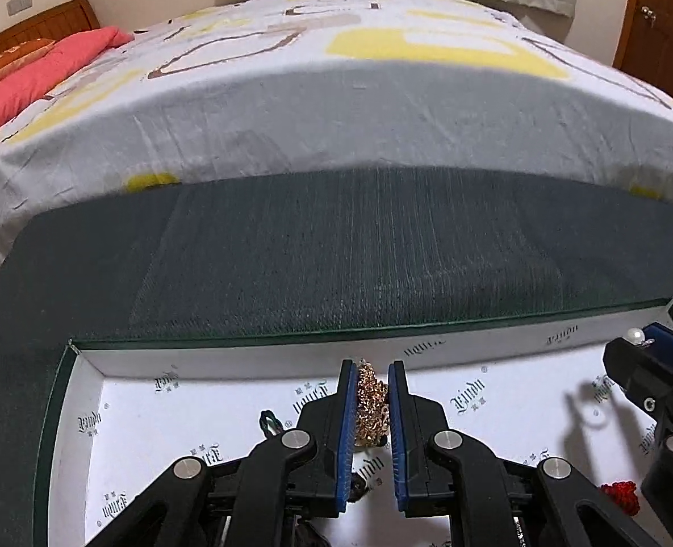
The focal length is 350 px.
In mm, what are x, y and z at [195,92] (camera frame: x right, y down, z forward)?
(-142, -177, 292)

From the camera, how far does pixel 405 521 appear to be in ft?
0.366

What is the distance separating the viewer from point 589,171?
28.2 centimetres

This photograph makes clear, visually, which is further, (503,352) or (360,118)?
(360,118)

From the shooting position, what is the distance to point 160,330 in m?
0.201

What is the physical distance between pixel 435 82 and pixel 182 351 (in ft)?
0.919

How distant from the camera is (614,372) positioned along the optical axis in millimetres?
106

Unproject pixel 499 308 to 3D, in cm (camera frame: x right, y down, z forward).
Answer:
(9.7, 2.1, 19.2)

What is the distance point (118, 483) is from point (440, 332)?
0.172 meters

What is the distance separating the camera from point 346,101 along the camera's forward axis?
0.284 metres

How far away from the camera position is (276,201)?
27.8 centimetres

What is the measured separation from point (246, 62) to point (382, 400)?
357mm

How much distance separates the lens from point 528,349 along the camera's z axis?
148mm

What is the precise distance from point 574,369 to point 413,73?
0.261 meters

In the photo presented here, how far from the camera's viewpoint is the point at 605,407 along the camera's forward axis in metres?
0.127

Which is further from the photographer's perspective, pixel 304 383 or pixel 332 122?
pixel 332 122

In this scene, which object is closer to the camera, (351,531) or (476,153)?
(351,531)

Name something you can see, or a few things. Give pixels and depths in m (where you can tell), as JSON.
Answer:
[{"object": "shallow white-lined box", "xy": [89, 374], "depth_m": 0.149}, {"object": "bed", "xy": [373, 90], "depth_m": 0.276}, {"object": "door", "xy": [668, 4]}]
